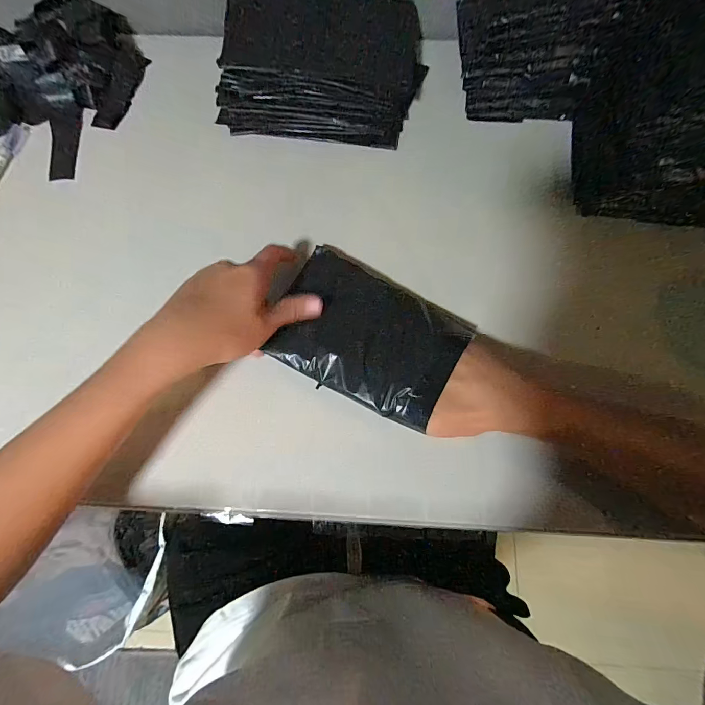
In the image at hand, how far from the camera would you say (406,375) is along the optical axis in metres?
0.320

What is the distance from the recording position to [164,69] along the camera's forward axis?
476 mm

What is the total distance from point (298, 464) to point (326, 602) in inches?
6.46

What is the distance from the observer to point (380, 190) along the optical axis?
508 mm

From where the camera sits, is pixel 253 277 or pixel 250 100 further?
pixel 250 100

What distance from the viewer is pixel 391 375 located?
323 mm

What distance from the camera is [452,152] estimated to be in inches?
18.39

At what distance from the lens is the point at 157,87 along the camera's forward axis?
0.471 m

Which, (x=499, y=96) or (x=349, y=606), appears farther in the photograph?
(x=499, y=96)

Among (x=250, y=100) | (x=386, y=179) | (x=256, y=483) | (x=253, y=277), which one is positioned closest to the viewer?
(x=253, y=277)

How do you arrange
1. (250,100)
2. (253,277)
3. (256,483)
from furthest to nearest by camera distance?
(250,100)
(256,483)
(253,277)

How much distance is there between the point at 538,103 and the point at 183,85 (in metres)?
0.456

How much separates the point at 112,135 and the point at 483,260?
1.619 feet

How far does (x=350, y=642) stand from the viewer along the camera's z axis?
322 millimetres

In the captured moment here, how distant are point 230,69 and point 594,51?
0.390m

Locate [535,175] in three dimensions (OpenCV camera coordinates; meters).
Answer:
(0.217, -0.209, 0.423)

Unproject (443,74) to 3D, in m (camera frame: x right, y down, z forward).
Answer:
(0.116, -0.354, 0.456)

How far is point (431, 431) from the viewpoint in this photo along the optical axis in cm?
30.5

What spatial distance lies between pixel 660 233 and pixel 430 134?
0.292 metres

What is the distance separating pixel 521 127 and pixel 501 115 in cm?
2.8

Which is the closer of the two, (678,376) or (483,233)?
(678,376)

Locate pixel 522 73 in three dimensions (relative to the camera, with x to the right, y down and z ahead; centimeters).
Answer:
(18.9, -31.1, 39.9)

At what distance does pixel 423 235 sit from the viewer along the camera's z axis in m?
0.501
